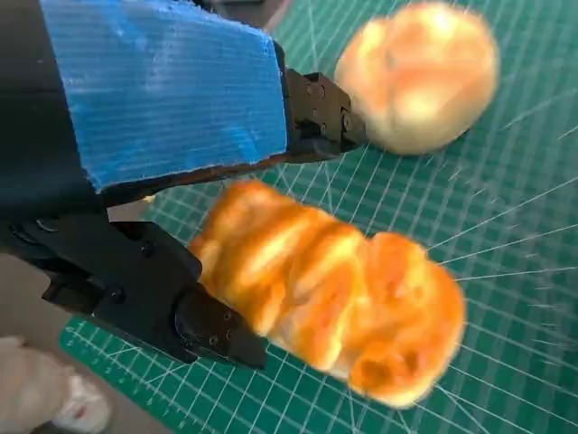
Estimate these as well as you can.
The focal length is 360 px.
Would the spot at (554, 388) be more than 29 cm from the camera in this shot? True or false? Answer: false
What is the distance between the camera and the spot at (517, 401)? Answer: 13.3 cm
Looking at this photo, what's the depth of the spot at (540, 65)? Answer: 19.7 cm
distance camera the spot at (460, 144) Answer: 18.7 cm
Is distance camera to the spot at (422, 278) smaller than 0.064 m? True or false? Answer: false
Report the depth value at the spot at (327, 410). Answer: 14.6 cm
